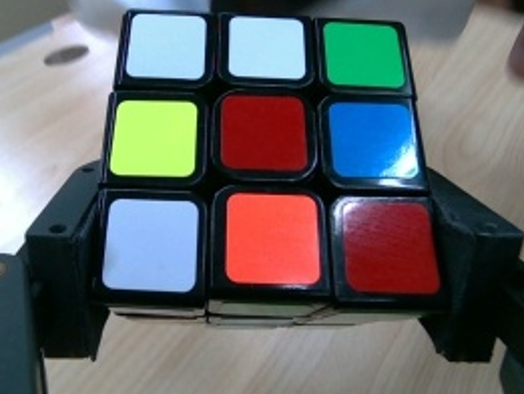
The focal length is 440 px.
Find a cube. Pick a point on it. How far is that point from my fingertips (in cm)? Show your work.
Where the fingertips would meet: pixel (241, 209), depth ≈ 11.4 cm
Cube: pixel (266, 159), depth ≈ 8.2 cm
Ahead = object depth - fingertip depth = 8.2 - 11.4 = -3.2 cm
Right of the fingertips ≈ 0.2 cm
Down from the fingertips ≈ -1.1 cm
Distance = √(ahead² + right² + down²) = √((-3.2)² + 0.2² + (-1.1)²) = 3.4 cm
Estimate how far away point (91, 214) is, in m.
0.081
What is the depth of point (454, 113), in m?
0.276
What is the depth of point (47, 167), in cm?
30.1
